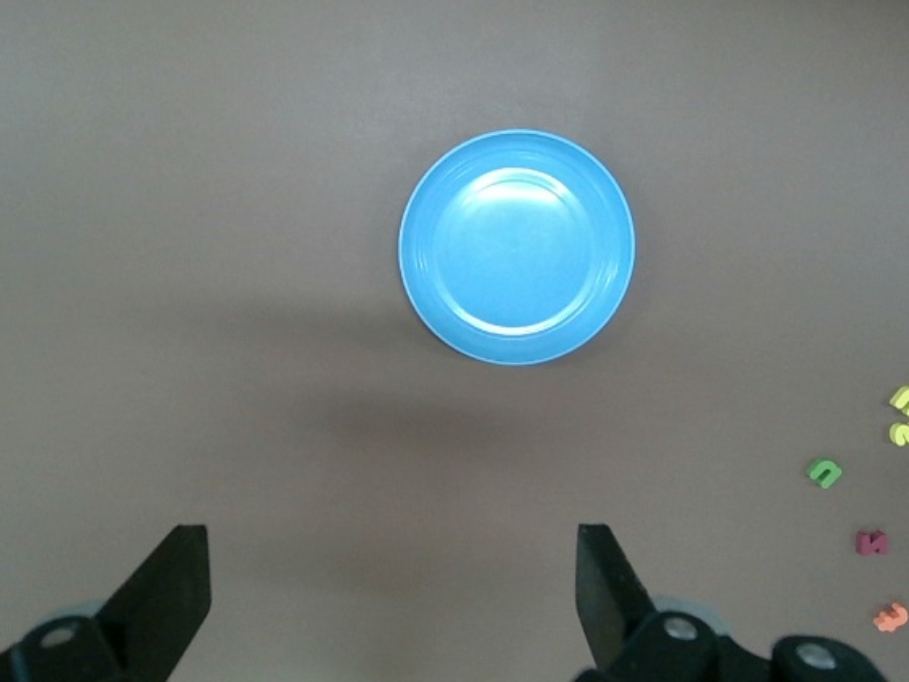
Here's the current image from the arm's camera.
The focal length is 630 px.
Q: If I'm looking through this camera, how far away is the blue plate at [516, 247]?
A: ~0.542 m
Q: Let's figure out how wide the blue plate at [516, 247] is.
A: ~0.200 m
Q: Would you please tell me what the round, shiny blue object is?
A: It is a plate.
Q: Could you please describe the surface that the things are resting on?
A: They are resting on a plain, smooth, greyish-brown surface.
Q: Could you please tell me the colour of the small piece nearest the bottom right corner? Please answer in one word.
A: Orange
